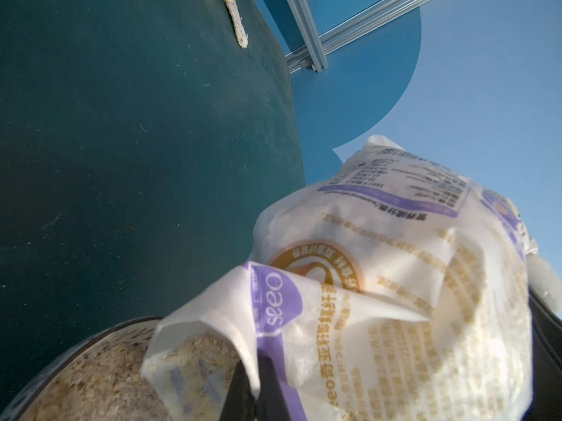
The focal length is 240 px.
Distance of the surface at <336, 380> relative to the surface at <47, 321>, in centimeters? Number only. 14.3
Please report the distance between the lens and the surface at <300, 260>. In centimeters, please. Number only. 9.9
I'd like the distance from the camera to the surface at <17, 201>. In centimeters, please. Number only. 10.6
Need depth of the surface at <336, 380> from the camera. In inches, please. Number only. 3.4
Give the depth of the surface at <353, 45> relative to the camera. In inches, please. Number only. 26.1
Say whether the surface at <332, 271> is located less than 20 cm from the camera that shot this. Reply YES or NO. YES
